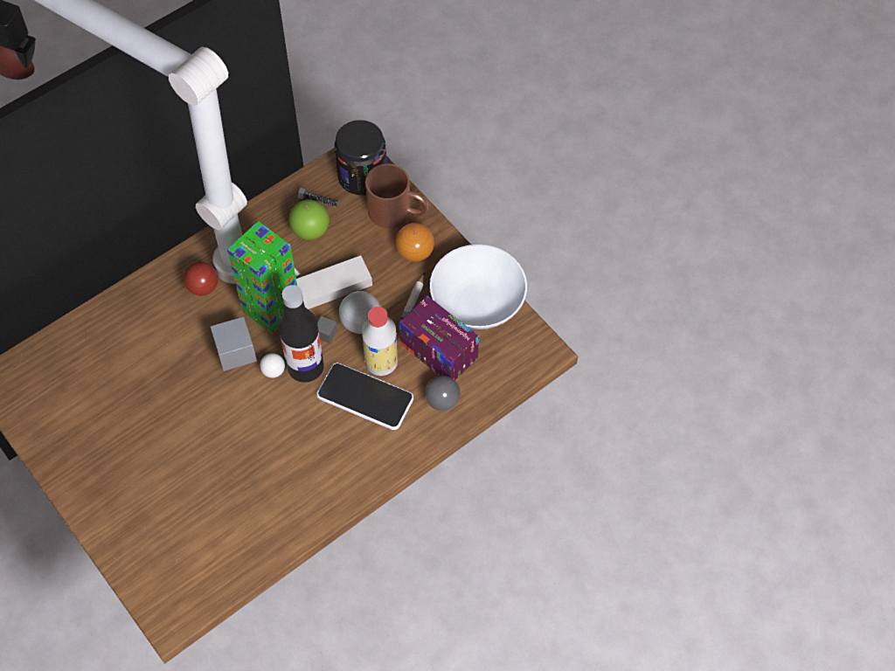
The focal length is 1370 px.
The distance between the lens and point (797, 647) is 9.2 ft.
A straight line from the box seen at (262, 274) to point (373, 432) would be 1.0 ft long.
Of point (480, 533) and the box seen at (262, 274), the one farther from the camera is point (480, 533).
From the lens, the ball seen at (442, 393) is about 7.1 ft away.
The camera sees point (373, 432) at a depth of 7.2 ft.
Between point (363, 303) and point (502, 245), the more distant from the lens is point (502, 245).
